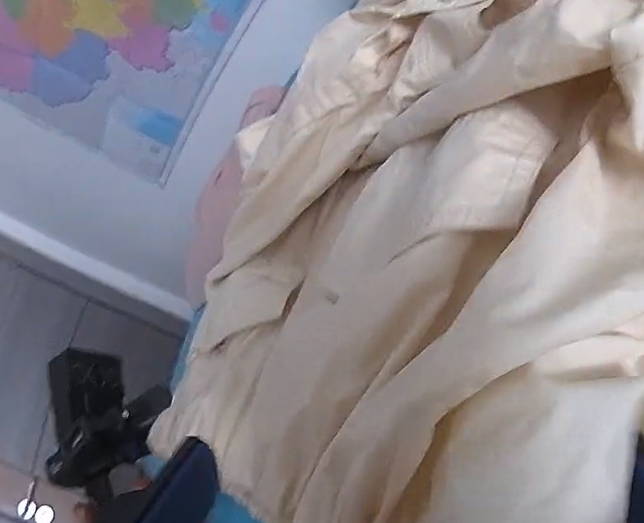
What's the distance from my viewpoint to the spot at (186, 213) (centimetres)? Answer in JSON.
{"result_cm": 110.9}

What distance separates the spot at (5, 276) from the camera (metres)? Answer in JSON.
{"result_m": 1.473}

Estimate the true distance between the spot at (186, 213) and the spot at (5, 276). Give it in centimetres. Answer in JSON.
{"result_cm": 85.9}

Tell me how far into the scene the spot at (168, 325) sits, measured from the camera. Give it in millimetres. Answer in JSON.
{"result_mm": 1714}

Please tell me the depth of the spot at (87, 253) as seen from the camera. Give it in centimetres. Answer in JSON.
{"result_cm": 149.7}

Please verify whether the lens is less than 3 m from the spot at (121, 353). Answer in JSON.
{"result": true}

